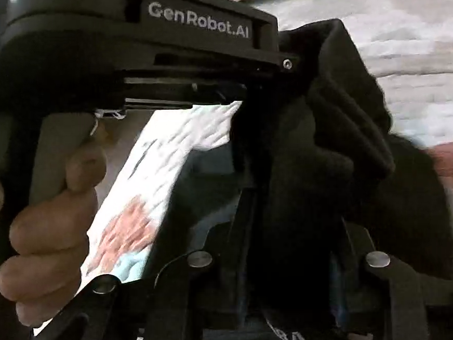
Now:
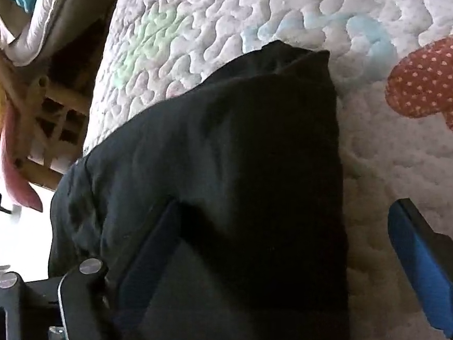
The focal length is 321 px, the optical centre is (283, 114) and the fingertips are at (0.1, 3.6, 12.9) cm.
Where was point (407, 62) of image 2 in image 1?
[430, 149]
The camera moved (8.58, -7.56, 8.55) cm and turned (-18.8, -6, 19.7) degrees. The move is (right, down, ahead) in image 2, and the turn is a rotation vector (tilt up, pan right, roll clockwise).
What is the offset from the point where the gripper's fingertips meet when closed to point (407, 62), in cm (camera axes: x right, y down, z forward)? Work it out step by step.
In image 1: (430, 149)
Lens distortion: large, but it has little effect on this depth
Corrected for the turn = (430, 149) rotated by (18.8, 6, -19.7) degrees = (465, -21)
Parallax in y = -21 - 62 = -83 px
Pixels from centre = -21 - 114 = -135 px
Depth = (focal length * move down - pixels from centre * move ahead) / parallax = (321 * (-7.56) - (-135) * 8.55) / (-83) = (-2426.76 - (-1154.25)) / (-83) = -1272.51 / (-83) = 15.3 cm
Right of the camera ~ 6.3 cm
Down from the camera ~ -2.7 cm
From the fingertips = (right, down, depth) - fingertips = (6.3, -2.7, 15.3) - (0.1, 3.6, 12.9) = (6.2, -6.3, 2.4) cm
Would closing now pinch that exact spot? no
